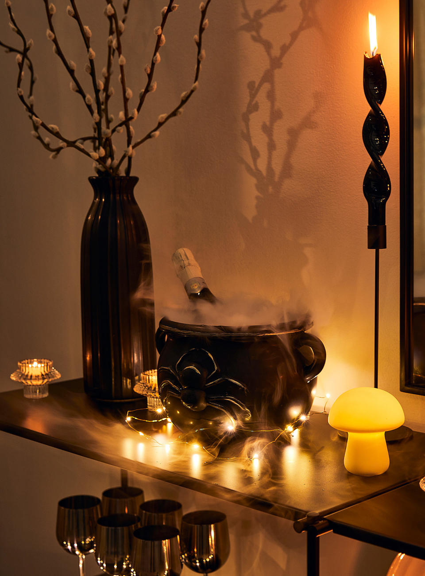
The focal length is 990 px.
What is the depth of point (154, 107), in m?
1.742
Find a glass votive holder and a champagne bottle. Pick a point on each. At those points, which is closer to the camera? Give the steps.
Glass votive holder: at (36, 376), depth ≈ 152.1 cm
Champagne bottle: at (191, 276), depth ≈ 136.7 cm
Depths: 136.7 < 152.1
Answer: champagne bottle
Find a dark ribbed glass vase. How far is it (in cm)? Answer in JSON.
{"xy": [117, 292], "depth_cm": 148.1}
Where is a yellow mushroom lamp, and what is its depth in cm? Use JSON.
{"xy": [365, 428], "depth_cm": 113.3}
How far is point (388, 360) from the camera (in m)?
1.387
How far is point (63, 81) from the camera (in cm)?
197.7
